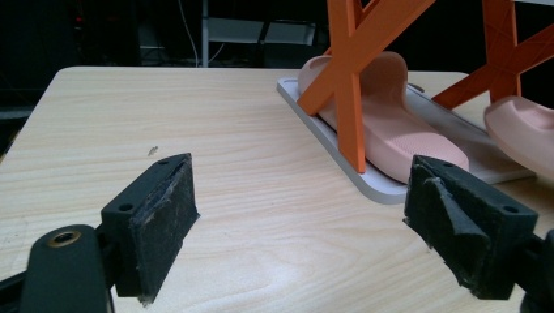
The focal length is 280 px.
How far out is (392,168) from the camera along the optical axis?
9.85 inches

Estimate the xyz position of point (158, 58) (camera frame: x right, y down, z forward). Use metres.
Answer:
(-0.856, -0.716, 2.043)

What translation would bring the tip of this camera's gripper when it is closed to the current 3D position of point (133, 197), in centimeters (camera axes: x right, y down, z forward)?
(-4.5, 0.3, -4.4)

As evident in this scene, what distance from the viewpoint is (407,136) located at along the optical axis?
26.4 cm

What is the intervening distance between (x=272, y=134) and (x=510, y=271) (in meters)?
0.261

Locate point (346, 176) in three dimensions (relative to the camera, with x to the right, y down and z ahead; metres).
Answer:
(0.067, 0.019, 0.271)

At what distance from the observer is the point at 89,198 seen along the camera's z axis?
0.207m

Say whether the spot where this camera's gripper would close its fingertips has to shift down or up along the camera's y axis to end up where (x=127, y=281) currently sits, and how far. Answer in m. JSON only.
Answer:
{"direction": "down", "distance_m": 0.023}

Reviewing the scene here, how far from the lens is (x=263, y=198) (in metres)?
0.232

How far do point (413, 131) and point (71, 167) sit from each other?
0.305 m

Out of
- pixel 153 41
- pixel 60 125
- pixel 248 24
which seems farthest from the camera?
pixel 153 41

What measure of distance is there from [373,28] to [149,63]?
2030mm

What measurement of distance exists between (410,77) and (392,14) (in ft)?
1.365

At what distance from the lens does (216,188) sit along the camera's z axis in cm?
23.5

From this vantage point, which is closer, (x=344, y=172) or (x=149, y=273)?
(x=149, y=273)

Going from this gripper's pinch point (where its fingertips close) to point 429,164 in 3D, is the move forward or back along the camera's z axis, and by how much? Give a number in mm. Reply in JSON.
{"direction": "back", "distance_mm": 25}

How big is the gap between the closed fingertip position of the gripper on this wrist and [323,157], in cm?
18.4

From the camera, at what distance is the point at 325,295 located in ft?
0.566

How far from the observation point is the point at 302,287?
0.174 meters

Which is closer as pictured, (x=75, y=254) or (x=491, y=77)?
(x=75, y=254)

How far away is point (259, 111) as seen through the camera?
357 mm

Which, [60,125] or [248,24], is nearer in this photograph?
[60,125]

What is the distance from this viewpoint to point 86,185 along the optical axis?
21.7 cm

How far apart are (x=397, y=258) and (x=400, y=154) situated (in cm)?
9.0

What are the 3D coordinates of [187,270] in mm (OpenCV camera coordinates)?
(-55, 70, 173)

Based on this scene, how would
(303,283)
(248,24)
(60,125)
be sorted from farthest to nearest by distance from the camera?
1. (248,24)
2. (60,125)
3. (303,283)

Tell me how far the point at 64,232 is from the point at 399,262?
0.655 ft
